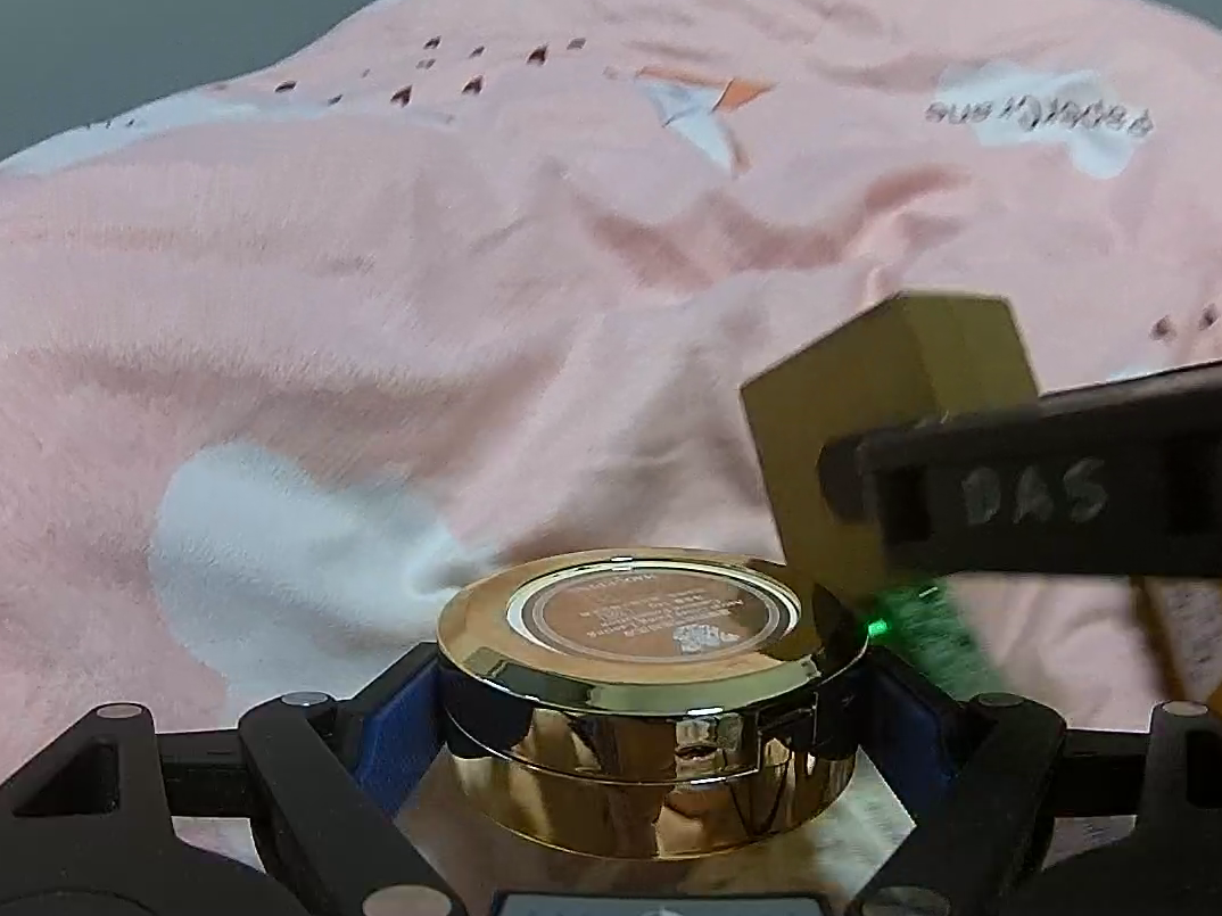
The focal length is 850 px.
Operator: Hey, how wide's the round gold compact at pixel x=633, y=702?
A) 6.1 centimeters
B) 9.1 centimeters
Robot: A) 6.1 centimeters
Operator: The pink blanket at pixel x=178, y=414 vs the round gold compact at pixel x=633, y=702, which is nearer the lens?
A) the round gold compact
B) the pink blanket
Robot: A) the round gold compact
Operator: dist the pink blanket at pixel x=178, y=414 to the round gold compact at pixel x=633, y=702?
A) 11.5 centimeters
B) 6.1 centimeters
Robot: A) 11.5 centimeters
